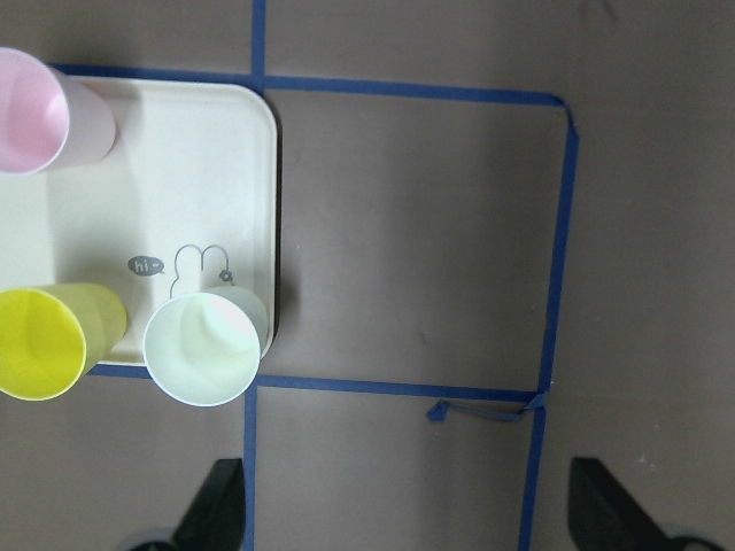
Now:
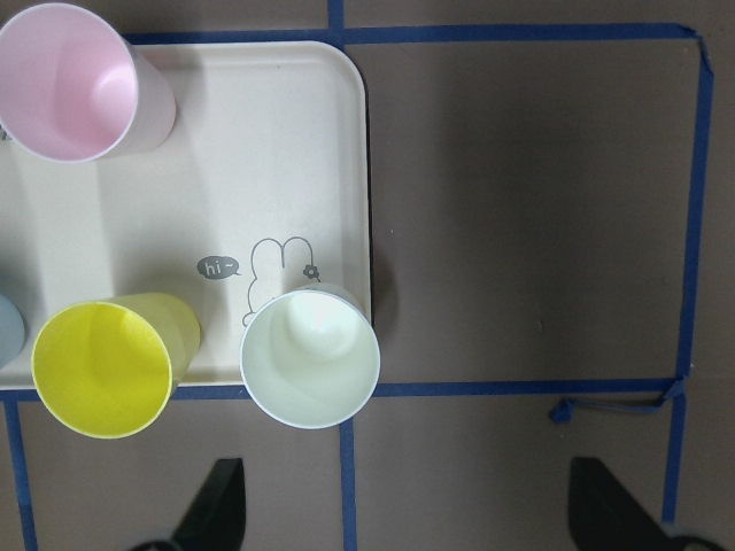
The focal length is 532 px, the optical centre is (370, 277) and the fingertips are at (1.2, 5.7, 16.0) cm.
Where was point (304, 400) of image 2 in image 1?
[201, 384]
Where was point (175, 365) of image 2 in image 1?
[90, 345]
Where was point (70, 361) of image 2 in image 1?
[7, 334]
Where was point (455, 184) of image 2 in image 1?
[353, 212]
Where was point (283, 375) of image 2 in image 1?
[190, 362]
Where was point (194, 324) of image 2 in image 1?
[121, 312]
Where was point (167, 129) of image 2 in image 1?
[107, 146]
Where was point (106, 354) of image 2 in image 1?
[40, 330]
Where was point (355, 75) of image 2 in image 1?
[270, 116]
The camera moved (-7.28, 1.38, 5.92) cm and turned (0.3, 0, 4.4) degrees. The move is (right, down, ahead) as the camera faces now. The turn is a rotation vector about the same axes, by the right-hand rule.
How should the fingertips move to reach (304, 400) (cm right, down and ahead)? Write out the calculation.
Match in image 1: (201, 384)
Lens distortion: small
Corrected for the turn = (201, 384) rotated by (-0.3, 0, -4.4) degrees = (210, 400)
Shift in x = 210 - 304 = -94 px
Pixels from centre = 210 - 370 = -160 px
Depth = (focal length * move right - pixels from centre * move ahead) / shift = (532 * (-7.28) - (-160) * 5.92) / (-94) = (-3872.96 - (-947.2)) / (-94) = -2925.76 / (-94) = 31.1 cm
Right of the camera = (x - centre x) * depth / focal length = (304 - 370) * 31.1 / 532 = -3.9 cm
Down from the camera = (y - centre y) * depth / focal length = (400 - 277) * 31.1 / 532 = 7.2 cm
From the fingertips = (right, down, depth) - fingertips = (-3.9, 7.2, 31.1) - (1.2, 5.7, 16.0) = (-5.1, 1.5, 15.1) cm
If I closed now, would that point be between the fingertips? no
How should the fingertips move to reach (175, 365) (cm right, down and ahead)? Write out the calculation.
Match in image 1: (90, 345)
Lens distortion: small
Corrected for the turn = (90, 345) rotated by (-0.3, 0, -4.4) degrees = (96, 369)
Shift in x = 96 - 175 = -79 px
Pixels from centre = 96 - 370 = -274 px
Depth = (focal length * move right - pixels from centre * move ahead) / shift = (532 * (-7.28) - (-274) * 5.92) / (-79) = (-3872.96 - (-1622.08)) / (-79) = -2250.88 / (-79) = 28.5 cm
Right of the camera = (x - centre x) * depth / focal length = (175 - 370) * 28.5 / 532 = -10.4 cm
Down from the camera = (y - centre y) * depth / focal length = (365 - 277) * 28.5 / 532 = 4.7 cm
From the fingertips = (right, down, depth) - fingertips = (-10.4, 4.7, 28.5) - (1.2, 5.7, 16.0) = (-11.6, -1.0, 12.5) cm
If I closed now, would that point be between the fingertips? no
